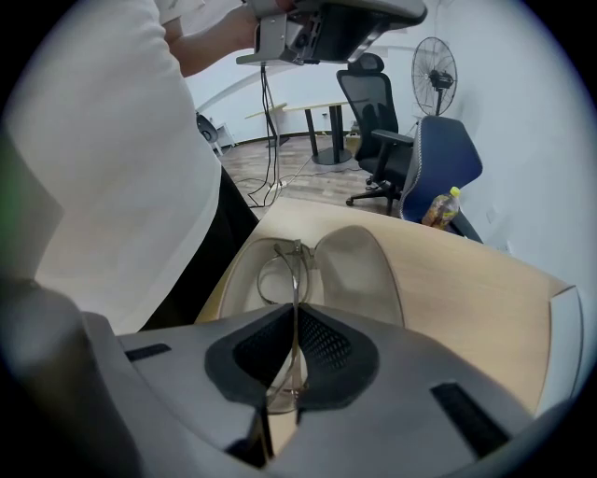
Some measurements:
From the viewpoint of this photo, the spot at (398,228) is 6 in away.
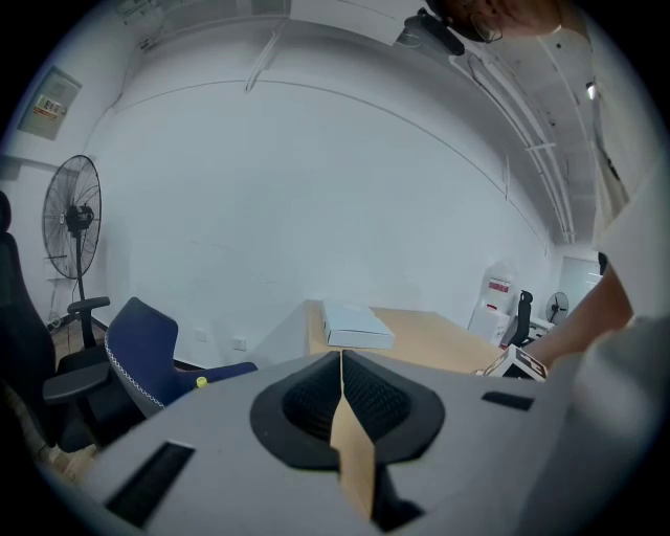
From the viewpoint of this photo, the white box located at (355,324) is 21 in away.
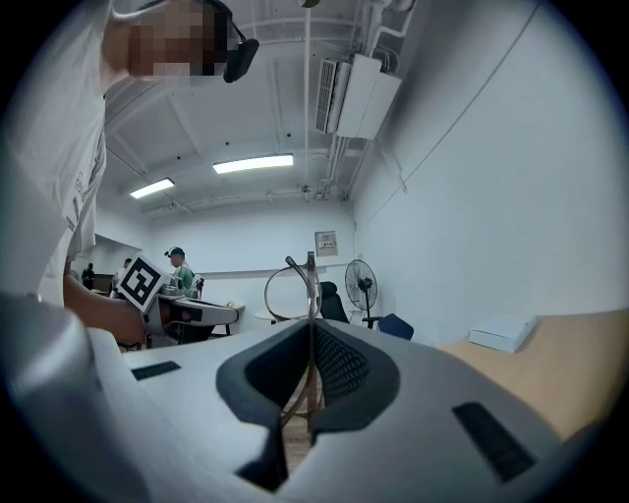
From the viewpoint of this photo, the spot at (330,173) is 100 in away.
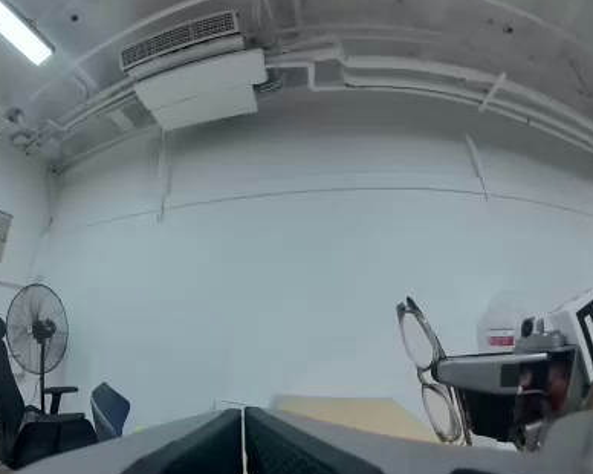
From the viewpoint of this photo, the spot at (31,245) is 59 in away.
